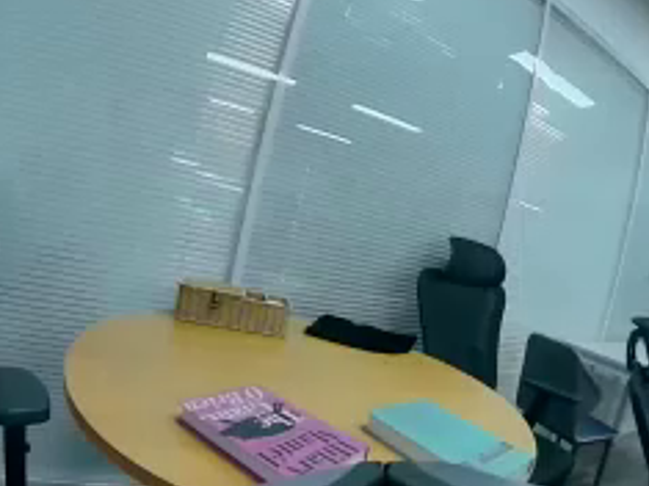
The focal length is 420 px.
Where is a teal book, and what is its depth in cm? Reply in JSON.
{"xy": [451, 434], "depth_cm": 65.7}
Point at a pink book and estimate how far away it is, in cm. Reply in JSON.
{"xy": [266, 429], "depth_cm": 53.4}
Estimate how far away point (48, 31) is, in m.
0.874
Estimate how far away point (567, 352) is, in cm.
156.8
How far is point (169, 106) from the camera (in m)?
1.081
